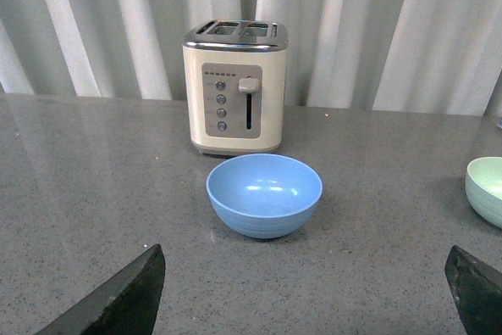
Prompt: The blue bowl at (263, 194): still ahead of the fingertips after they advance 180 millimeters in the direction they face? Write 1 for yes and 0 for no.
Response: 1

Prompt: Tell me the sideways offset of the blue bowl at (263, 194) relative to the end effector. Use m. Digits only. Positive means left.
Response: 0.017

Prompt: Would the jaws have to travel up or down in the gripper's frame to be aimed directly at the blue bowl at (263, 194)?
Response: down

